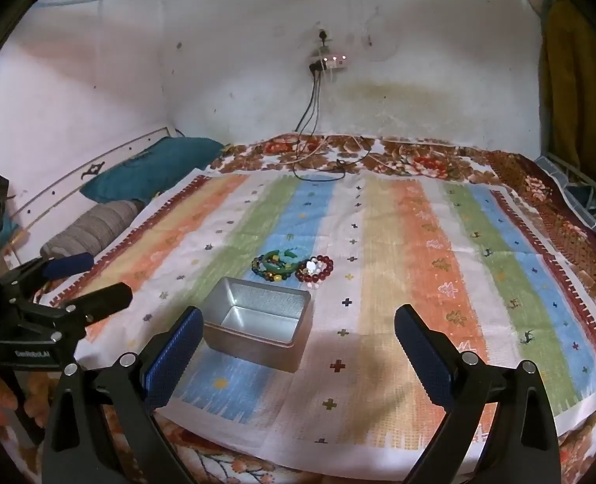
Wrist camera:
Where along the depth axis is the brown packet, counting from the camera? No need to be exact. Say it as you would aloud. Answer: not found
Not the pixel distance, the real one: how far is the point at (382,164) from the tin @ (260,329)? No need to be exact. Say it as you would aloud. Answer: seventy-eight centimetres
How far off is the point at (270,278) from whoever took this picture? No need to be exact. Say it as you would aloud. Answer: forty-four centimetres
